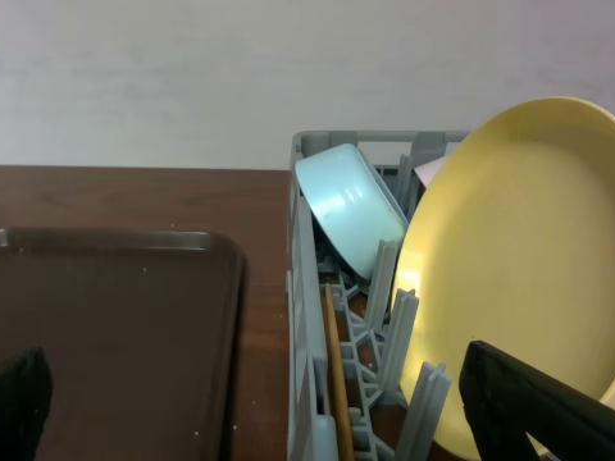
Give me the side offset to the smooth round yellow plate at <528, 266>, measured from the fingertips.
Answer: right: 153 mm
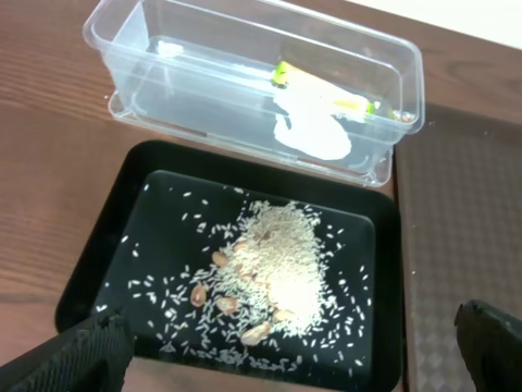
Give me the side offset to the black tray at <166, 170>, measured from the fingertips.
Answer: left: 130 mm
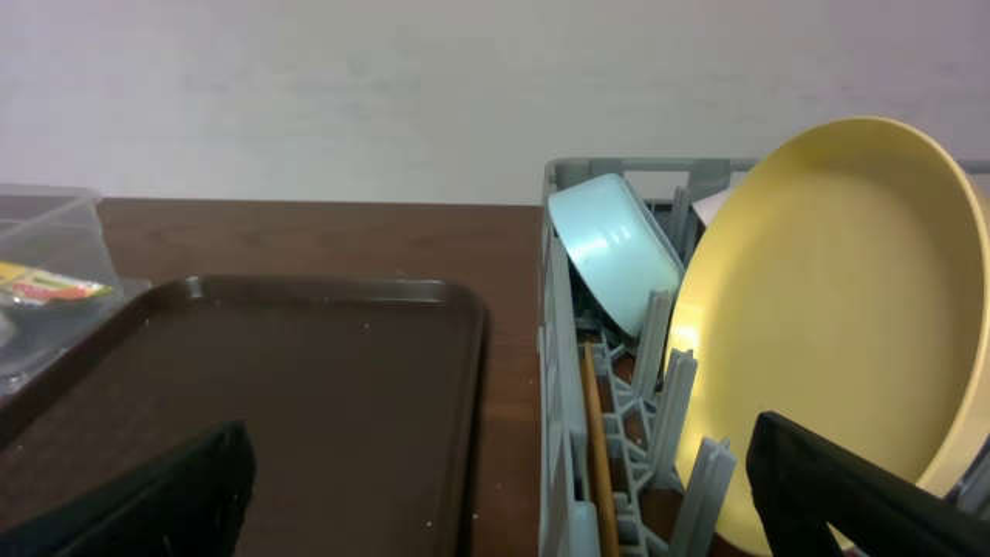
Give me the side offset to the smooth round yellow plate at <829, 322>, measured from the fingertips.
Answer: right: 152 mm
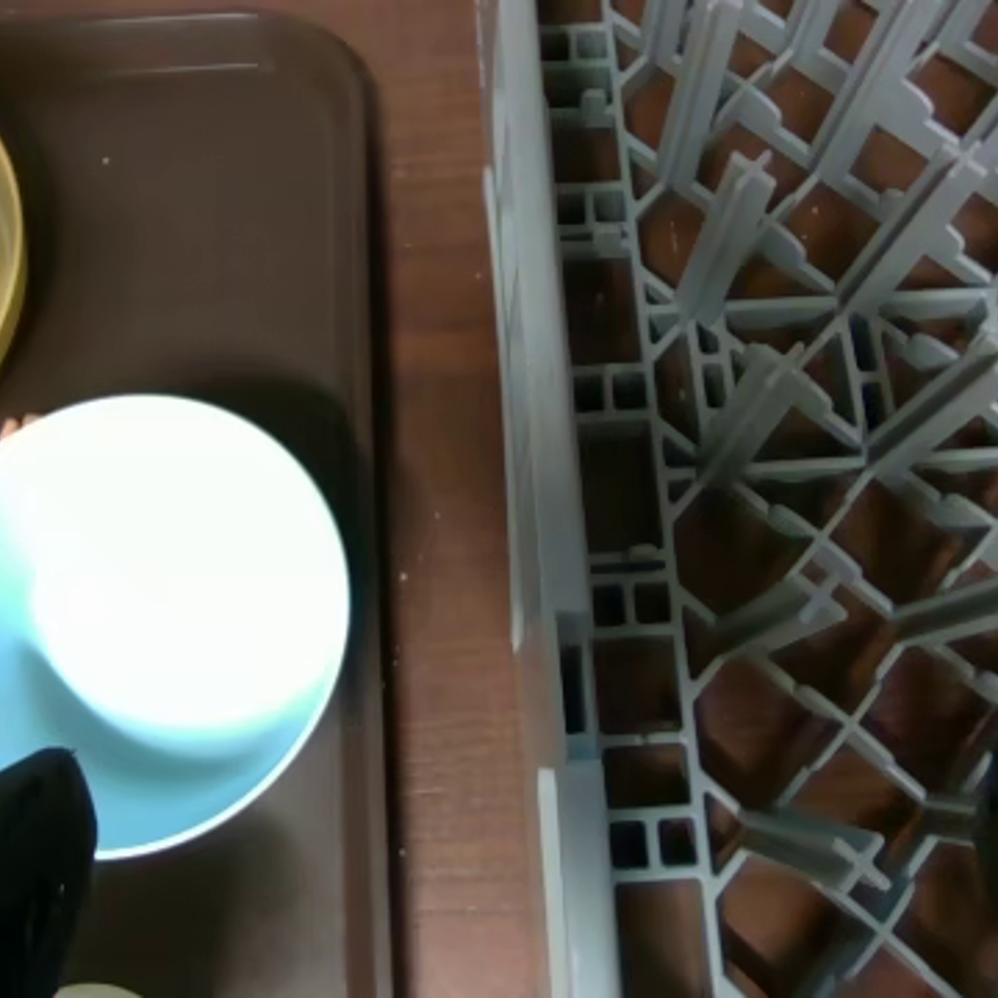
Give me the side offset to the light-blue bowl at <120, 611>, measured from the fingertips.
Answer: left: 122 mm
